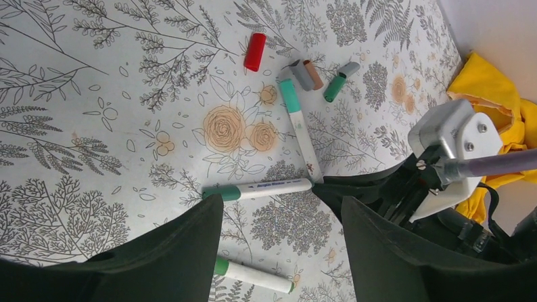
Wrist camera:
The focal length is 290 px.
Question: Would the gripper have to move left or right to meet the floral-print table cover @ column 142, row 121?
Answer: Left

Question: I want to know the distance between the gripper fingertips and the red cap @ column 251, row 63.
Answer: 0.15 meters

Question: What is the lateral distance, with direction, from the gripper tips to the green cap @ column 337, row 82?
Answer: 0.06 meters to the right

